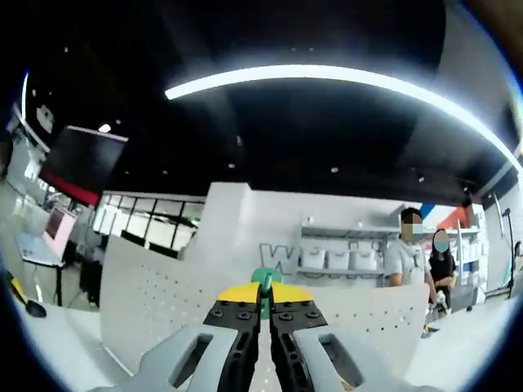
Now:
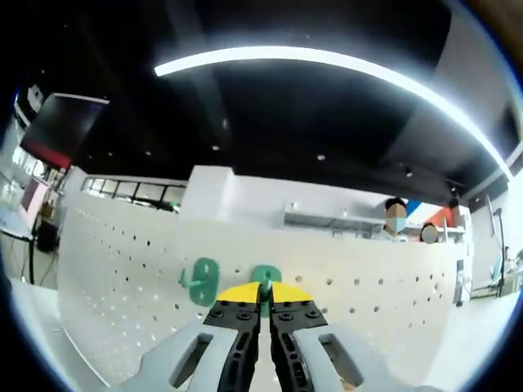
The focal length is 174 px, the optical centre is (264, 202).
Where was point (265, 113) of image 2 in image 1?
[278, 131]
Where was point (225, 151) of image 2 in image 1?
[241, 168]
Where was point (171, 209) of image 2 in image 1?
[190, 224]
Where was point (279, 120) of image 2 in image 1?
[291, 136]
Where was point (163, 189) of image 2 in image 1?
[182, 205]
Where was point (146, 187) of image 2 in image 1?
[164, 203]
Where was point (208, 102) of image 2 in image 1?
[221, 122]
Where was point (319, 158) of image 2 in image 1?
[332, 170]
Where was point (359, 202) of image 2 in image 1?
[373, 212]
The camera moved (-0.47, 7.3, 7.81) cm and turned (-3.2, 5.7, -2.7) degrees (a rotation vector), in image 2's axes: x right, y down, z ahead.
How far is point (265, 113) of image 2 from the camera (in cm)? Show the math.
Same point in image 1: (278, 131)
Lens distortion: too large to triangulate
Depth ≈ 177.8 cm
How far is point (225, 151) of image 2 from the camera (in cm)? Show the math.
Same point in image 1: (241, 168)
Lens distortion: small
With the camera's turn undone = (241, 168) rotated by (3.2, -5.7, 2.7) degrees = (225, 156)
Disparity in y = 156 − 151 = 5 px, too small to triangulate
Depth ≈ 253.4 cm
